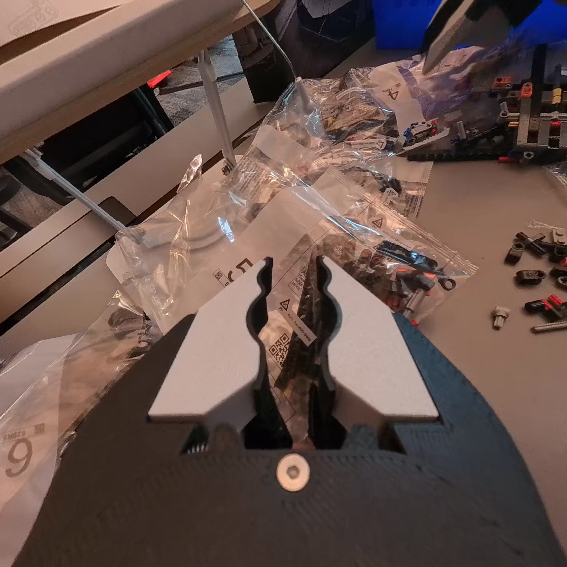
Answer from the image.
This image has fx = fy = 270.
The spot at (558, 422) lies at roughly 14.4 cm from the camera.
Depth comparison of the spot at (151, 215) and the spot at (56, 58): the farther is the spot at (151, 215).
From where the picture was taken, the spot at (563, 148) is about 22.2 cm away.
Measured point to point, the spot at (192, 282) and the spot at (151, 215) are 14.4 cm apart.
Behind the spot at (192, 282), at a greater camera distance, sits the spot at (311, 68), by 15.6 cm.
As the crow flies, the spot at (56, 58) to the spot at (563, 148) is 37.0 cm.
